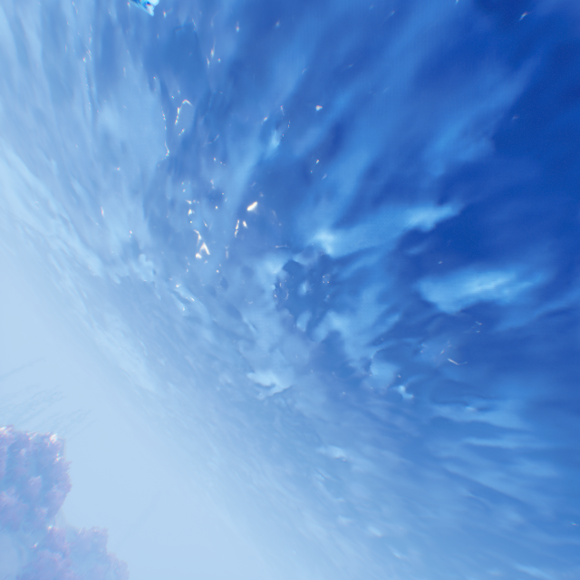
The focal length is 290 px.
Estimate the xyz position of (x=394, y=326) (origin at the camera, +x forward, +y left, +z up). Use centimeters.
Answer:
(954, -344, -121)

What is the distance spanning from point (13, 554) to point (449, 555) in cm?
1921

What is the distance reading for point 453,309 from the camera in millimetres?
8109

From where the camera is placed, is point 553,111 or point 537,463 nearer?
point 553,111

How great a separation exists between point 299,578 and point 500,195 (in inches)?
1976

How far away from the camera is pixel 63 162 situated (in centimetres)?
1731

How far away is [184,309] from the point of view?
58.4 feet

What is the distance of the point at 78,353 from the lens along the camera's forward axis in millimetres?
49719

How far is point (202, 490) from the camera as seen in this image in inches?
1828

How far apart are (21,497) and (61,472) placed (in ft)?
7.56

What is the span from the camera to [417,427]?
11266mm

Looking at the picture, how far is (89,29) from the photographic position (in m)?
10.8

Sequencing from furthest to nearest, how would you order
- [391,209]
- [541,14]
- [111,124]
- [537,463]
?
[111,124], [537,463], [391,209], [541,14]

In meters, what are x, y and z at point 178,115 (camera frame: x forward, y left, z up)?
(10.38, 4.00, 6.24)

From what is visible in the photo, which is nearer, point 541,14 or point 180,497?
point 541,14

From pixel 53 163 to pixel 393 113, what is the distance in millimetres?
21171

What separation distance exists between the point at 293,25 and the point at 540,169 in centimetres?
637

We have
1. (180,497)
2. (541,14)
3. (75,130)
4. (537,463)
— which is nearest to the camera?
(541,14)

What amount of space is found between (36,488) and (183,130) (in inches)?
661

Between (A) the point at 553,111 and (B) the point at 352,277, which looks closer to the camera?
(A) the point at 553,111

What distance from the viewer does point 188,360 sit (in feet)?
71.2

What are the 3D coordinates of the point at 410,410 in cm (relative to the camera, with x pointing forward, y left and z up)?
(1100, -459, -455)

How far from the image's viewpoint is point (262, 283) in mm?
12305
